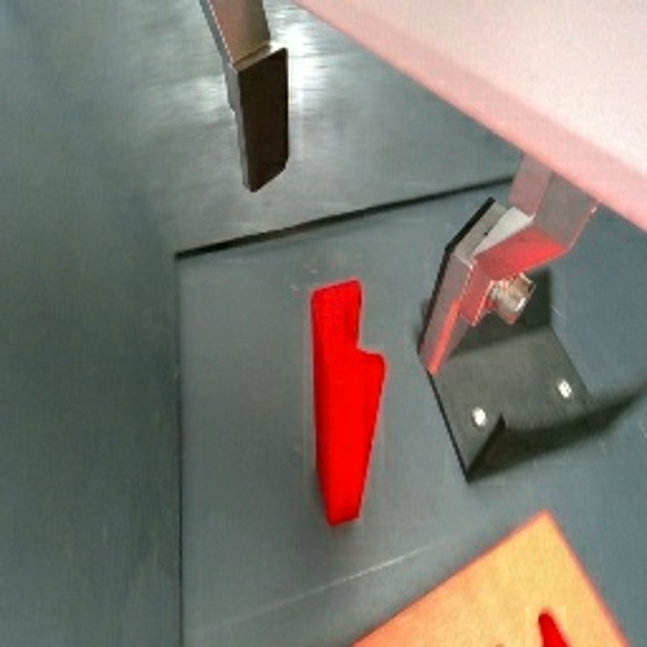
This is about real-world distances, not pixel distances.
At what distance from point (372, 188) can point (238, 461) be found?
0.802 feet

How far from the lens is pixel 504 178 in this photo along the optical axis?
436 millimetres

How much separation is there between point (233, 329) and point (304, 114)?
6.90 inches

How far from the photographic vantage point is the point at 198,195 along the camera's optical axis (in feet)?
1.26

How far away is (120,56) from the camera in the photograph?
36.2cm

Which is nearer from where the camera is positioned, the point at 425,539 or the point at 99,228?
the point at 425,539

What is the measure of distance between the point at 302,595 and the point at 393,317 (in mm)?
190

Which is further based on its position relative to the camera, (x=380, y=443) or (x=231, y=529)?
(x=380, y=443)

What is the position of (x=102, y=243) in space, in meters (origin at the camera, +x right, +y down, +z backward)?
(-0.175, -0.050, -0.321)

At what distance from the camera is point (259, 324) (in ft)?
1.18

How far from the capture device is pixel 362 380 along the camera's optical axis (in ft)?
0.53

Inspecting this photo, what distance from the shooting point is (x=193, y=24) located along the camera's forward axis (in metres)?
0.37

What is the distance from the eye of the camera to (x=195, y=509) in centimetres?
28.5

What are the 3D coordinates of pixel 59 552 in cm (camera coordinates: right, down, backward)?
(-13.8, 9.1, -21.1)

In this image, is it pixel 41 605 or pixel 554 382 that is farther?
pixel 554 382

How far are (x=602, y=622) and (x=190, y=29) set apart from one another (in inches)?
17.87

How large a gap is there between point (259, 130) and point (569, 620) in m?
0.24

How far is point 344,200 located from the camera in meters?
0.41

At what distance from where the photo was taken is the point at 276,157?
0.476 feet

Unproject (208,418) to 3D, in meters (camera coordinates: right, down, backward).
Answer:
(-0.086, 0.055, -0.318)

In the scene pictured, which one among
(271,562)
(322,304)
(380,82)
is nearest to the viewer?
(322,304)

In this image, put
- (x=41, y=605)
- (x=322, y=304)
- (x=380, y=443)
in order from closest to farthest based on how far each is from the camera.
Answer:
(x=322, y=304) < (x=41, y=605) < (x=380, y=443)

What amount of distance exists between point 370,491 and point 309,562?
5.8 cm
